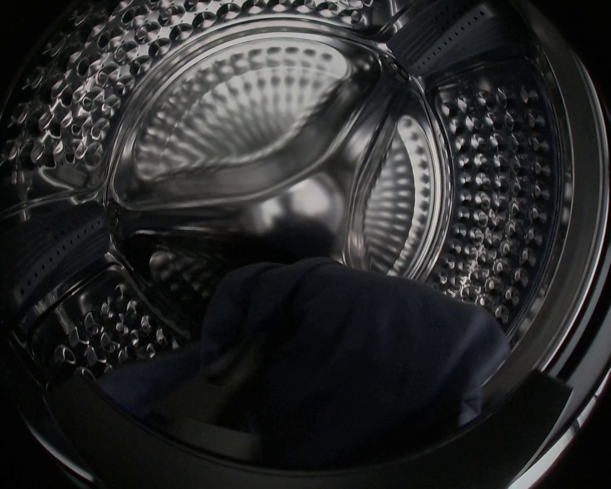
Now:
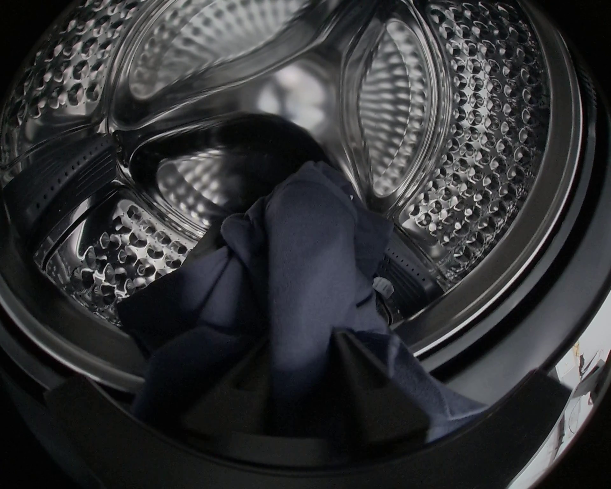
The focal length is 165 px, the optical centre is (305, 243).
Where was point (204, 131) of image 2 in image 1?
[206, 239]
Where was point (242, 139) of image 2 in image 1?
[244, 252]
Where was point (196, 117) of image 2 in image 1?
[198, 219]
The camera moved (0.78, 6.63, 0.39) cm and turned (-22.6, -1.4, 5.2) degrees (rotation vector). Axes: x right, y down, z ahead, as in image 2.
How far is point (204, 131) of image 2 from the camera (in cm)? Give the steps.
Same point in image 1: (206, 239)
Lens distortion: too large to triangulate
Depth by eye ≈ 14.5 cm
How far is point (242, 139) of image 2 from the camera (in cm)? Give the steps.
Same point in image 1: (244, 252)
Lens distortion: too large to triangulate
Depth by eye ≈ 16.0 cm
